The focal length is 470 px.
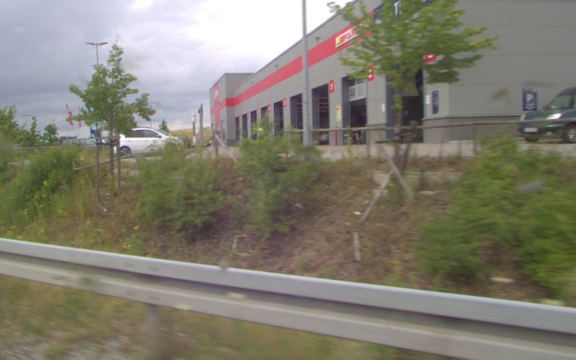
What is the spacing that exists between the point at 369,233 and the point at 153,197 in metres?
5.28

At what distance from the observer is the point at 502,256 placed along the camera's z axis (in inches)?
318

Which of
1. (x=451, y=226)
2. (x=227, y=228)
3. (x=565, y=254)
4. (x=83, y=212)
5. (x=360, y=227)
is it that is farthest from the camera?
(x=83, y=212)

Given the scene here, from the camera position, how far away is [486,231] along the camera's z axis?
7.90 metres

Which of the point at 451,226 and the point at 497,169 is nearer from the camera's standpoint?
the point at 451,226

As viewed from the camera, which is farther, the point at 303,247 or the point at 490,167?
the point at 303,247

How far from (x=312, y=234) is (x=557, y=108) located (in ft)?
33.8

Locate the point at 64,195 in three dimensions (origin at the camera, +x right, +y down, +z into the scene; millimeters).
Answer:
(-6865, 467, 13960)

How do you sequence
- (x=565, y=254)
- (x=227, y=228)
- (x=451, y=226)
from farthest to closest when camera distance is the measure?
(x=227, y=228) > (x=451, y=226) > (x=565, y=254)

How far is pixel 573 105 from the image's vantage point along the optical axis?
16.2 metres

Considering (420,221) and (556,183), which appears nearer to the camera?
(556,183)

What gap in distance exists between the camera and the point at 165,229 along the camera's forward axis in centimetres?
1197

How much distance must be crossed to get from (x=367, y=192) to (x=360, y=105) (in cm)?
1742

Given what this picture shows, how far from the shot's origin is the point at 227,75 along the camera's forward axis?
59266 millimetres

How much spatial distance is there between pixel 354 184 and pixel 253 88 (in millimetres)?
38595

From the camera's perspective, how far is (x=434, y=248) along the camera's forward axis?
7.44 m

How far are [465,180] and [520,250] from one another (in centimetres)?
145

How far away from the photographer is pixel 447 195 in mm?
9849

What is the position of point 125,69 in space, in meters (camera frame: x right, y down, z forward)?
(-4.88, -3.17, 13.67)

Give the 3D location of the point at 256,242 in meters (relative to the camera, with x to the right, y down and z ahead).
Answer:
(-0.72, 1.33, 10.49)

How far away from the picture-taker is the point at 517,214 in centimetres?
783

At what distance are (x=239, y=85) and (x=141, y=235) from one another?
50.0 meters

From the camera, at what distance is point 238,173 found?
12893 mm
